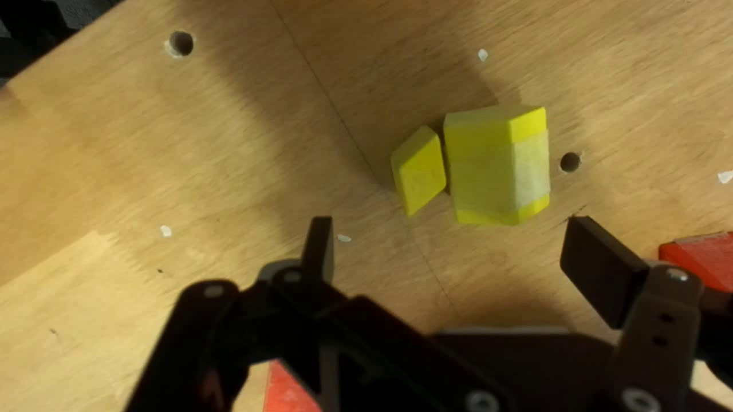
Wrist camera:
1. Compared with the left side of the image, does the right side show more or less of the chunky faceted yellow block seen at x=495, y=166?
More.
2. Would rotating the camera to the right push the chunky faceted yellow block seen at x=495, y=166 further from the centre of view?
No.
